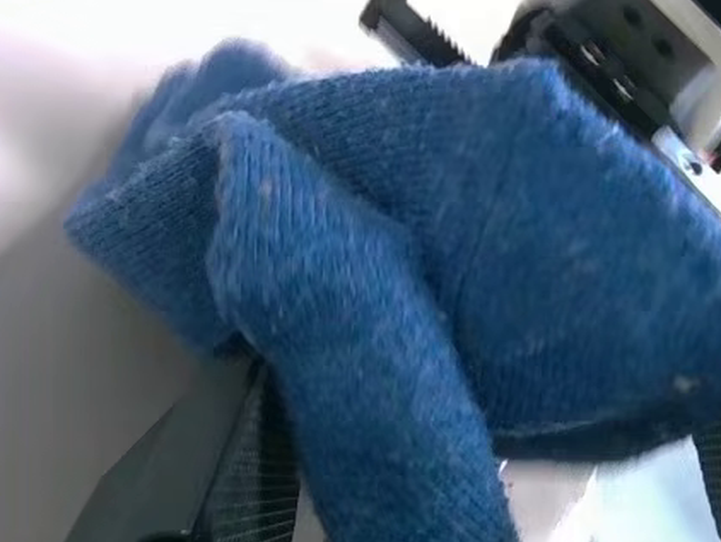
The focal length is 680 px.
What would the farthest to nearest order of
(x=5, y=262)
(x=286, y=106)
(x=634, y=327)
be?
(x=5, y=262) → (x=286, y=106) → (x=634, y=327)

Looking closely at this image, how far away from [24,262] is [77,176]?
0.03 meters

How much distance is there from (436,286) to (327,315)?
16mm

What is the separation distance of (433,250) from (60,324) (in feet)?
0.22

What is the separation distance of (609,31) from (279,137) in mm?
93

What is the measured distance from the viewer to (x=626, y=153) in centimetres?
7.4

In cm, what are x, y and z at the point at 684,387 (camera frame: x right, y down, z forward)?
(3.6, 1.3, 7.2)

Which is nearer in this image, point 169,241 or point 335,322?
point 335,322

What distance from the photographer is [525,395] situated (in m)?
0.08

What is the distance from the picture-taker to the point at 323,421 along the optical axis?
0.239 feet

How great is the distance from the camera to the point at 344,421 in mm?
72

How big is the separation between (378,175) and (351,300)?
0.067 ft

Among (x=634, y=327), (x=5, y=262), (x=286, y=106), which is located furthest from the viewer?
(x=5, y=262)

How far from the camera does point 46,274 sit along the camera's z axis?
0.12 meters

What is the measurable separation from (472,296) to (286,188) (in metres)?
0.03

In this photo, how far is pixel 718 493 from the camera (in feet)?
0.27

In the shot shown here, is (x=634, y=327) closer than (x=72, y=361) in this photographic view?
Yes

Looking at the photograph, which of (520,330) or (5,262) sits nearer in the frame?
(520,330)

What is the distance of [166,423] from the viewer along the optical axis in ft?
0.24

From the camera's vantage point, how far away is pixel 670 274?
7.1cm

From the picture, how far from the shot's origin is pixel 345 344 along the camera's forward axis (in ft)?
0.24

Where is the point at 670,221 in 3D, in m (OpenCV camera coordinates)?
(0.034, -0.005, 0.071)

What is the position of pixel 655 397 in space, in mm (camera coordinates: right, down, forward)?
(34, 14, 74)
